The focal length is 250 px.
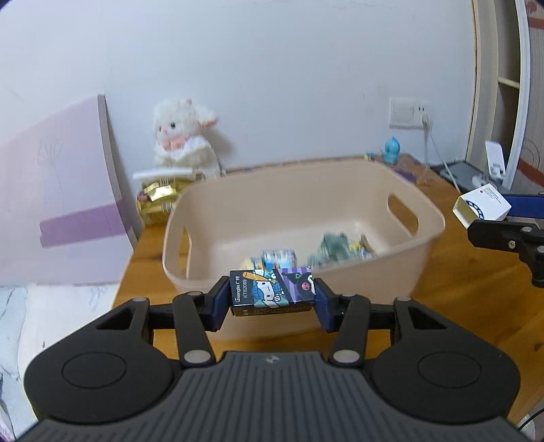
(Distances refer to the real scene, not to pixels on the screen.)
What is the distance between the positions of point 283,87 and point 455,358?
65.2 cm

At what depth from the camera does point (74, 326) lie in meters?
0.532

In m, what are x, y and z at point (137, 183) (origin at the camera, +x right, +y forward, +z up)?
(-0.388, 0.655, 0.110)

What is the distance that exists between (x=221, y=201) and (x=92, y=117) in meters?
0.464

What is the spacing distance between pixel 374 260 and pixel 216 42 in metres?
0.591

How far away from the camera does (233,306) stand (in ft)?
0.426

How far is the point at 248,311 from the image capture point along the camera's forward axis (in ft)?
0.438

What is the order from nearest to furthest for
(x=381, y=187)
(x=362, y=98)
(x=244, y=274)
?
(x=244, y=274), (x=381, y=187), (x=362, y=98)

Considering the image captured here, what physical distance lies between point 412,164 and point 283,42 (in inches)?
19.10

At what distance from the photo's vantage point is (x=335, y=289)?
212 mm

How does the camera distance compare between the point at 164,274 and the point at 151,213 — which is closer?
the point at 164,274

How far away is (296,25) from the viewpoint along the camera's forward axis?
489mm

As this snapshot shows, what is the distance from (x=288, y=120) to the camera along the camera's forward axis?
2.072 feet

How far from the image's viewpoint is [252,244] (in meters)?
0.406

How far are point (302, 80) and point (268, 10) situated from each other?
8.34 inches

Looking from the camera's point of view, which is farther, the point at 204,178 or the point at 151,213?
the point at 204,178

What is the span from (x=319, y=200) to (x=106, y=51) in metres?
0.649

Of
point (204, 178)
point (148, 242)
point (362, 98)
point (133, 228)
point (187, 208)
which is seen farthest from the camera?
point (133, 228)

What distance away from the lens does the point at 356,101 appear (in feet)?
2.030

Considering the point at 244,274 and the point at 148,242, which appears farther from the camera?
the point at 148,242

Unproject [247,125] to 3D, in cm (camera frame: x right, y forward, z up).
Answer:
(-6.4, 62.4, 25.0)

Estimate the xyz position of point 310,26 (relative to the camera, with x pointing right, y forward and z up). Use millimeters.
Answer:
(94, 492, 490)

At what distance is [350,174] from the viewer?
1.248 feet
